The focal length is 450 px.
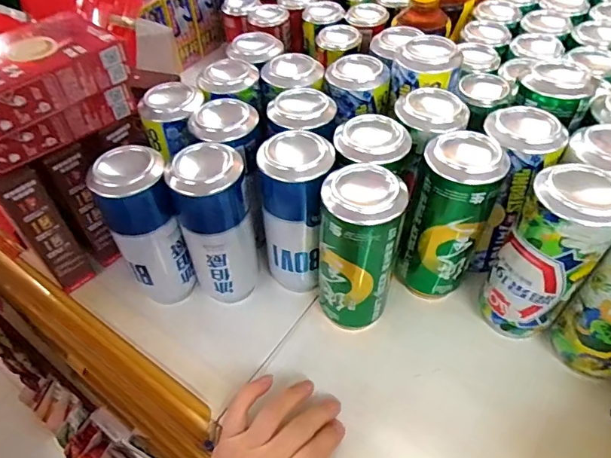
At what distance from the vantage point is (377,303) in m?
0.41

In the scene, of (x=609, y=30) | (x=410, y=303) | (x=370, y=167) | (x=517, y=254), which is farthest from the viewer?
(x=609, y=30)

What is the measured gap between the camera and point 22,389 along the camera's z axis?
169.4 centimetres

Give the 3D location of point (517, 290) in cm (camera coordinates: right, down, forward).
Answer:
(17.5, 5.1, 38.8)

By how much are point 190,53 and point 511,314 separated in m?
0.67

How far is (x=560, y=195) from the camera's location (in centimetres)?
33.5

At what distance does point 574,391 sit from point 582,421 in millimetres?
26

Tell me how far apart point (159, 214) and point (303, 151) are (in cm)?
13.9

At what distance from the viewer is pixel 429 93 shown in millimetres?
414

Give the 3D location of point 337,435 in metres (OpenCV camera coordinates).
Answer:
(0.025, 0.164, 0.364)

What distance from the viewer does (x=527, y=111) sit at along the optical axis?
395 mm

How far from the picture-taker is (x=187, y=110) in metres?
0.43

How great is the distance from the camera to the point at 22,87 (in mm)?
347

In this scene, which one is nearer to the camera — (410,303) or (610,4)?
(410,303)

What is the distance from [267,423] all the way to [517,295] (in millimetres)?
231

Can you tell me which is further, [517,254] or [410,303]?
[410,303]

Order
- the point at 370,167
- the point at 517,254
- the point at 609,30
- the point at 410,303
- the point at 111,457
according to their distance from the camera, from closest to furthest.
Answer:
the point at 370,167
the point at 517,254
the point at 410,303
the point at 609,30
the point at 111,457

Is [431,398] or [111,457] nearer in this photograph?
[431,398]

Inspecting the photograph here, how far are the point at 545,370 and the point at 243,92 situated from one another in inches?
15.13

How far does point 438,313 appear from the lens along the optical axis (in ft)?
1.47

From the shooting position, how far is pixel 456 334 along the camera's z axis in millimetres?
437

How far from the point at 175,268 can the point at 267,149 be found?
153mm

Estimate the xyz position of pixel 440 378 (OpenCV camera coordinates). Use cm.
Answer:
(12.0, 13.4, 41.3)
